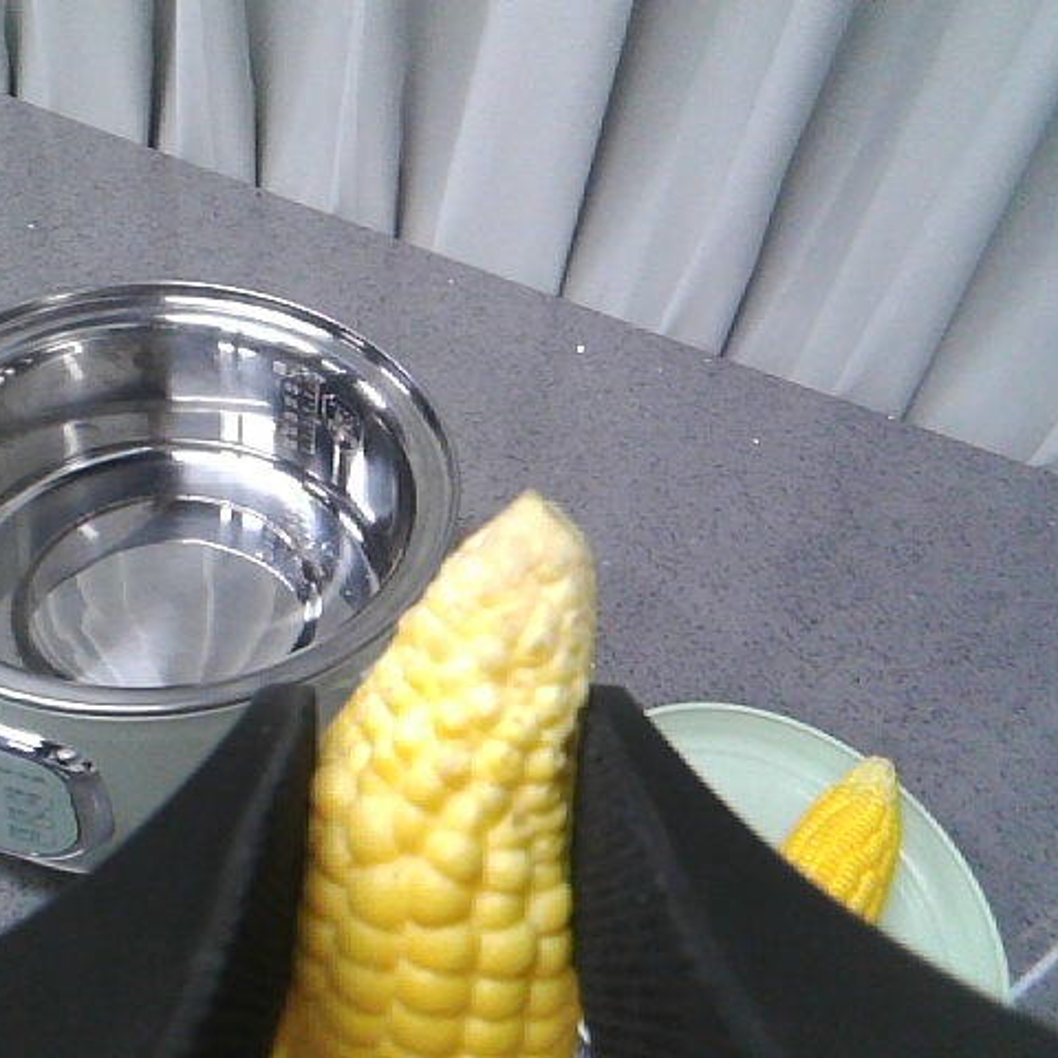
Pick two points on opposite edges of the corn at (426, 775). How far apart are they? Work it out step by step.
Real span ≈ 2.4 cm
Endpoints: (318, 771), (572, 781)
Span in pixels = √((572 − 318)² + (781 − 771)²) = 254 px
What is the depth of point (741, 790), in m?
0.511
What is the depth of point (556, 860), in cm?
8.2
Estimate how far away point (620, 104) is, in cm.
70.6
